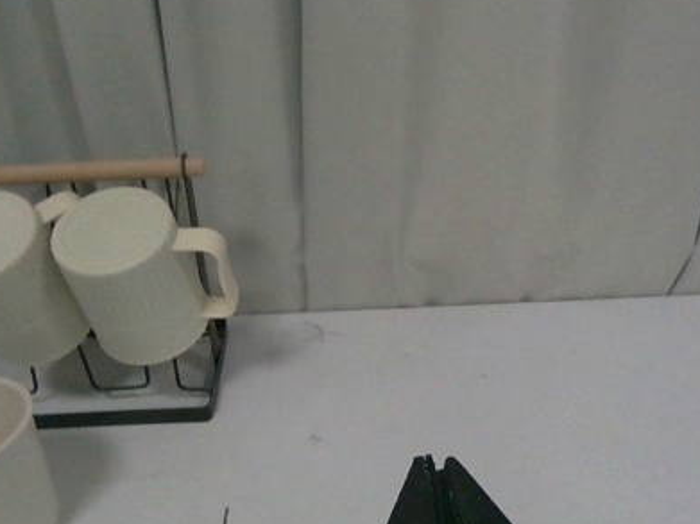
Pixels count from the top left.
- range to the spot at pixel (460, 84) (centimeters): 53.7
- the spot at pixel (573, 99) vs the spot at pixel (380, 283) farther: spot at pixel (380, 283)
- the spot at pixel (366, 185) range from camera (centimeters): 57.7
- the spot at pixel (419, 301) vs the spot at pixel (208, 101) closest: spot at pixel (208, 101)
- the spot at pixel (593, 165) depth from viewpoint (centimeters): 57.7
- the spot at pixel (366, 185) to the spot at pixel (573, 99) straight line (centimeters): 17.0
